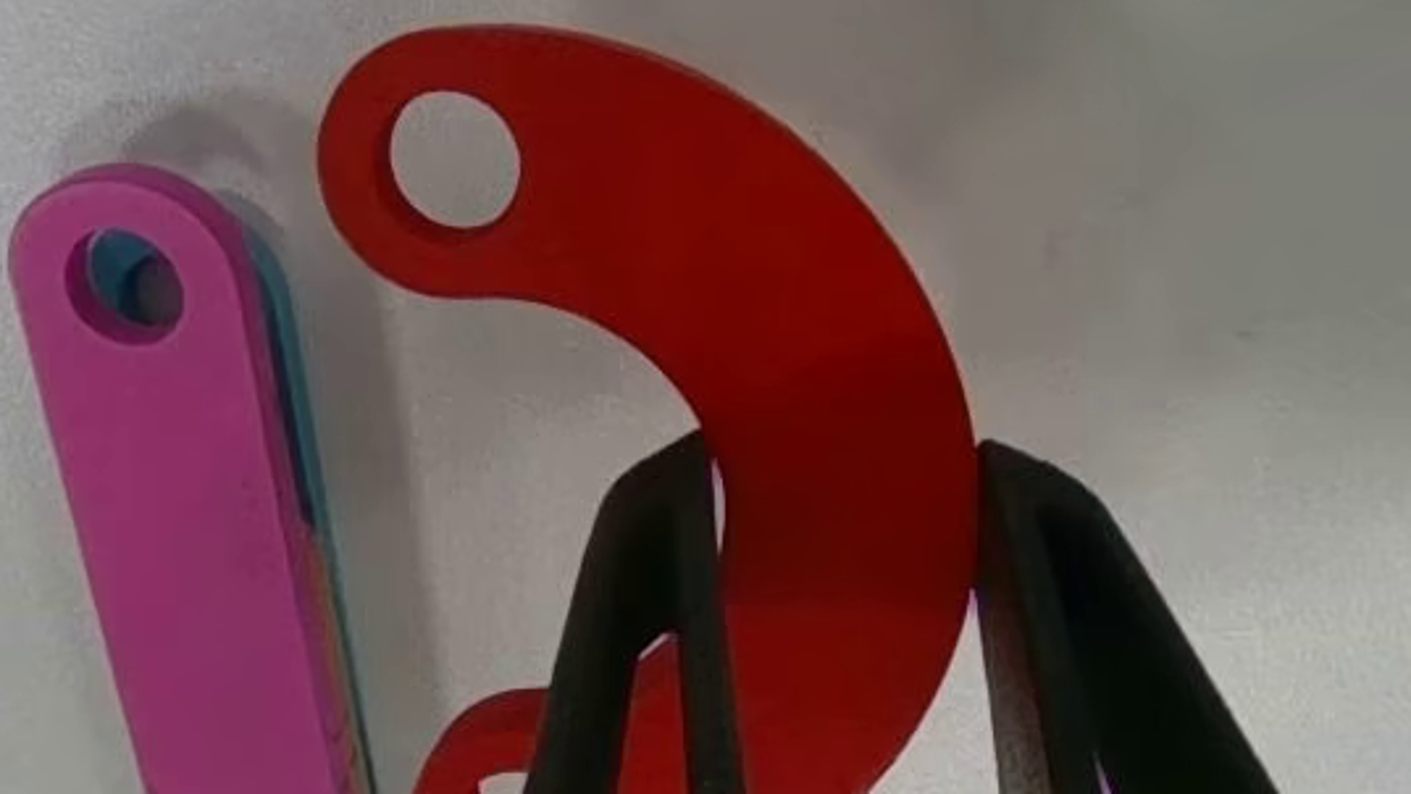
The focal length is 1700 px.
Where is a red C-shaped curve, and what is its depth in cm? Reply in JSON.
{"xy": [681, 232], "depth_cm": 11.7}
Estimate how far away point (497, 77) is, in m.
0.114
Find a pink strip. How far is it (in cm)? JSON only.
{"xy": [169, 429], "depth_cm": 14.5}
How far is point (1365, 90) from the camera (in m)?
0.132
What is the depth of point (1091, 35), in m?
0.132
